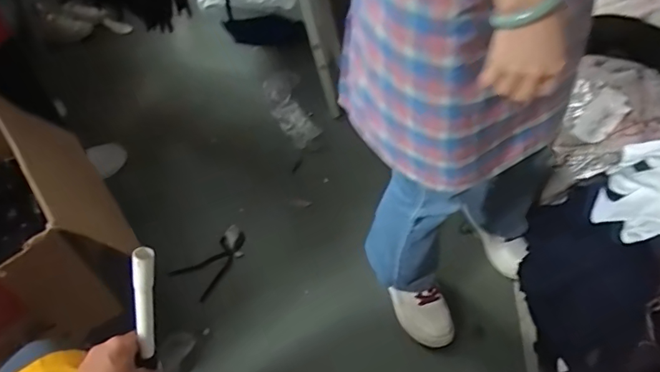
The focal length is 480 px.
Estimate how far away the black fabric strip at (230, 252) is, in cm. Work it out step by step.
Opposite edges: (168, 275), (243, 231)
True size ~ 19.6 cm
Apparent size = sqrt((243 - 168)**2 + (275 - 231)**2) = 87 px
Depth = focal length * true size / apparent size = 480 * 19.6 / 87 = 108.1 cm
